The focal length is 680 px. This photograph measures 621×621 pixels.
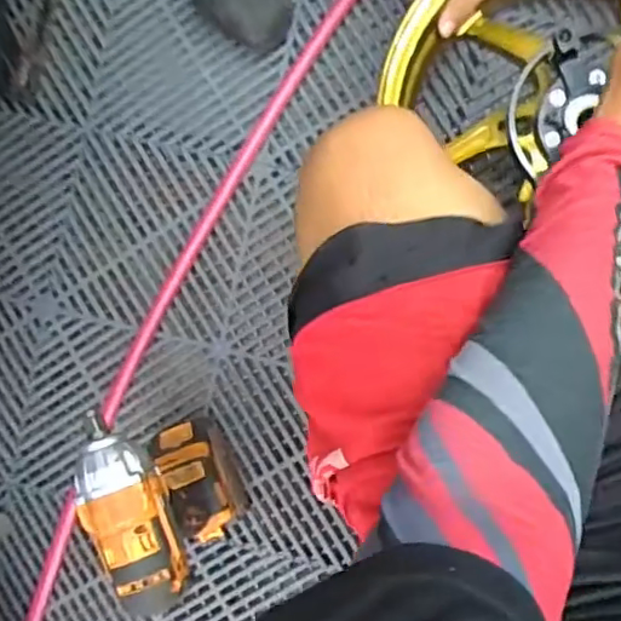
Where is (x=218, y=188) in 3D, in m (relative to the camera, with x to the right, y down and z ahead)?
(-0.095, -0.124, 0.728)

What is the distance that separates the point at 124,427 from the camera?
0.725 m

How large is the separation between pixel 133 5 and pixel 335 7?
0.216 meters

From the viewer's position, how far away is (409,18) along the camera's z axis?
0.599m

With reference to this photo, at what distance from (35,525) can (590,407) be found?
2.092 ft

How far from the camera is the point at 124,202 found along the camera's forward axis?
2.408ft

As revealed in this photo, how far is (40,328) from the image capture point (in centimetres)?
74.5

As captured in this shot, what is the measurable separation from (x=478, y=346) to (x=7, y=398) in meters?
0.580

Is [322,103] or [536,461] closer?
[536,461]

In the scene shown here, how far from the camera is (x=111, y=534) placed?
482 mm

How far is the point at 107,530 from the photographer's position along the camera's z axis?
483 mm

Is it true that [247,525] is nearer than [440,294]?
No

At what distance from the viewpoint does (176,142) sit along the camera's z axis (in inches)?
29.07

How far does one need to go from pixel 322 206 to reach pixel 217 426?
325mm

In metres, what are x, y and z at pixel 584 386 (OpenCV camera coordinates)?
(0.141, 0.040, 0.344)

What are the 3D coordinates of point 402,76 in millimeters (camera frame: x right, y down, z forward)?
(79, -196, 604)

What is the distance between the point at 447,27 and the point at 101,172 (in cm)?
37.4

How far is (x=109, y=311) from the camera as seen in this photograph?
0.733 metres

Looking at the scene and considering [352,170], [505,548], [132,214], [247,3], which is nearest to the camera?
[505,548]

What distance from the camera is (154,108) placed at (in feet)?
2.469

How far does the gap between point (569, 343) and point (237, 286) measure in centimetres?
43.0

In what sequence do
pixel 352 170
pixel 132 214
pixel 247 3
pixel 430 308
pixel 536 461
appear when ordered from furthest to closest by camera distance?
1. pixel 132 214
2. pixel 247 3
3. pixel 352 170
4. pixel 430 308
5. pixel 536 461

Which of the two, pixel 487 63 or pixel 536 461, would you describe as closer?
pixel 536 461
